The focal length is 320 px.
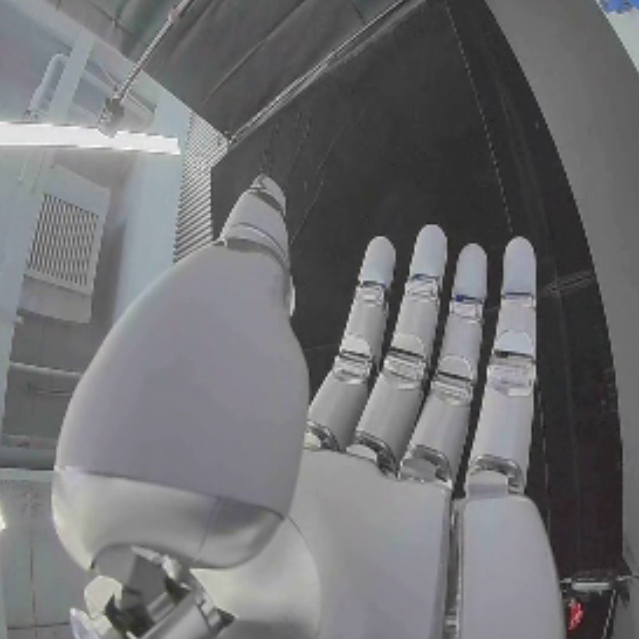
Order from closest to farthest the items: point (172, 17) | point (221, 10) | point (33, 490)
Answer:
1. point (172, 17)
2. point (221, 10)
3. point (33, 490)

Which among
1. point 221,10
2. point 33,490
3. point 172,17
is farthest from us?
point 33,490

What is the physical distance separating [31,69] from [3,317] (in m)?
1.477

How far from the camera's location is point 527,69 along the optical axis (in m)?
0.403

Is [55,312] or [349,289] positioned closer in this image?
[349,289]

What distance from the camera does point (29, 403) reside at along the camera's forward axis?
4.563ft

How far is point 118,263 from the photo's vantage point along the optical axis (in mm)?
1901

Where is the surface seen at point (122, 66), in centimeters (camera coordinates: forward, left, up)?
(180.0, 148.5, 152.7)

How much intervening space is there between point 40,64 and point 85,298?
4.784 feet

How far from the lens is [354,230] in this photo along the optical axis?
890 millimetres

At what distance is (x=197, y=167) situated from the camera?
4.877ft

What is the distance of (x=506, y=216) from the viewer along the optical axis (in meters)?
0.692

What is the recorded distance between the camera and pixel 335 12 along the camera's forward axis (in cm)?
91.3

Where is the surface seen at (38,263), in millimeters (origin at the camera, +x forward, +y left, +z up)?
(1482, 1743, 226)

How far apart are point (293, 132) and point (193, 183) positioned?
69.6cm

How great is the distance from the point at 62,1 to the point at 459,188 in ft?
4.767

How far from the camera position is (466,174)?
73.4 centimetres

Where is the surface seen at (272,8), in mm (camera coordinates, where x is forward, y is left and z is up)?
(901, 145, 883)

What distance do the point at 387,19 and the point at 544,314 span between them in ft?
2.876

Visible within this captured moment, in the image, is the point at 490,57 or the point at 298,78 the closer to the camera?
the point at 490,57

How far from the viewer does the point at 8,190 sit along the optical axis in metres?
1.231

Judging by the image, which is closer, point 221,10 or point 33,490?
point 221,10

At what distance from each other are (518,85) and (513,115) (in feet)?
0.233
